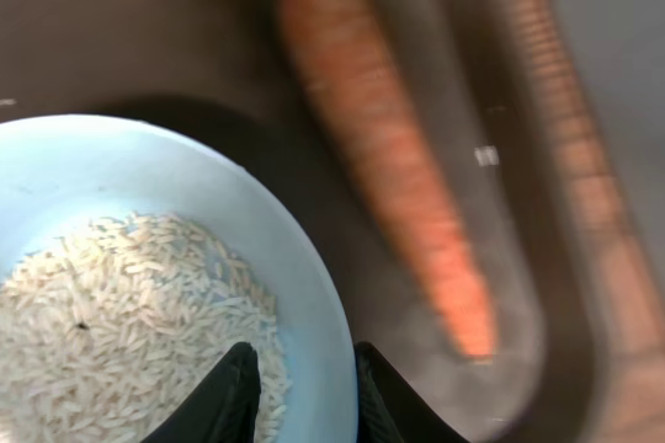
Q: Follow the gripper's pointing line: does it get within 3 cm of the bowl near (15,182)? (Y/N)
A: N
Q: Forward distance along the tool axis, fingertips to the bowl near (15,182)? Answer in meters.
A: 0.015 m
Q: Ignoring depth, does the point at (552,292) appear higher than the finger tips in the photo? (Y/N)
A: Y
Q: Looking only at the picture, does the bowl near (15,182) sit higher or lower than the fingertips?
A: higher
